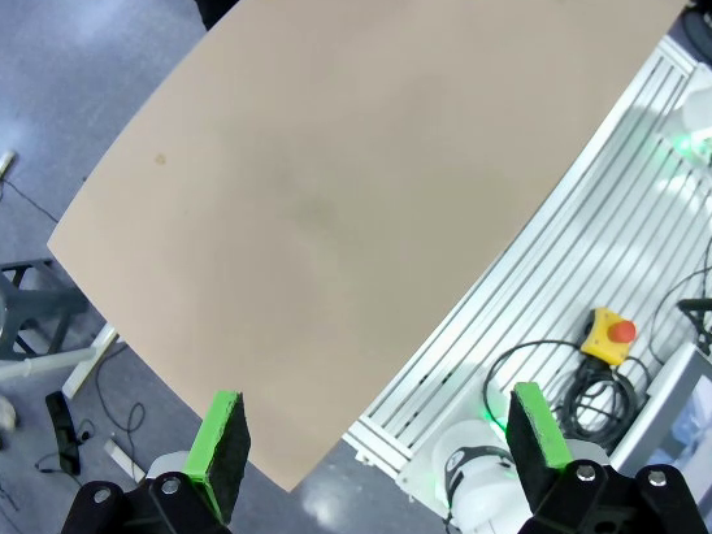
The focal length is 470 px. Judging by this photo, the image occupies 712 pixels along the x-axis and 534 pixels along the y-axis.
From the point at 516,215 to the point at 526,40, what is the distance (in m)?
0.29

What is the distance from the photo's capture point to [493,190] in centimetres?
65.8

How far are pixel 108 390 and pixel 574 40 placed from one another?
1.84 metres

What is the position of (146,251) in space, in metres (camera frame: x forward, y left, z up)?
(0.702, 0.335, 0.025)

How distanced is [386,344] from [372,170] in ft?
0.82

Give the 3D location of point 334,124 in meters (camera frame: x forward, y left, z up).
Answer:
(0.684, 0.033, 0.214)

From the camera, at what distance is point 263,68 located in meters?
0.70

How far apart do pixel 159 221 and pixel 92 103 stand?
1437 mm

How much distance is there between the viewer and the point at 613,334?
2.241 ft

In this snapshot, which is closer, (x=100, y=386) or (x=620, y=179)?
(x=620, y=179)

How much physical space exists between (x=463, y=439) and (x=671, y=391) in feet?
1.28

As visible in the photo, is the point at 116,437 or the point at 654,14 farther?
the point at 116,437

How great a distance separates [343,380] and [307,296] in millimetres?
130

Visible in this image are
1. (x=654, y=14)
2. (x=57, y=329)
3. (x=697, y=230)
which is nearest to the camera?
(x=654, y=14)

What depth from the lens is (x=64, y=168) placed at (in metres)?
1.71

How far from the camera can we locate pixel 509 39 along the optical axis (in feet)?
2.19

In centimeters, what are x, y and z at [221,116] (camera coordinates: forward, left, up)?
(70.1, 21.4, 23.8)

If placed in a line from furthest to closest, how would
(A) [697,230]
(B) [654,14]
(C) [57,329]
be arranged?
(C) [57,329] → (A) [697,230] → (B) [654,14]

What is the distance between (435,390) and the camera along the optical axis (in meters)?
0.79

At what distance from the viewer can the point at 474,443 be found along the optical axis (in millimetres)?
678

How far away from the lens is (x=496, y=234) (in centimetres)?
65.4

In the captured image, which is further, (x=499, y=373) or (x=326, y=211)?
(x=499, y=373)

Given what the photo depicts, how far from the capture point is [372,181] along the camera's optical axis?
674 mm
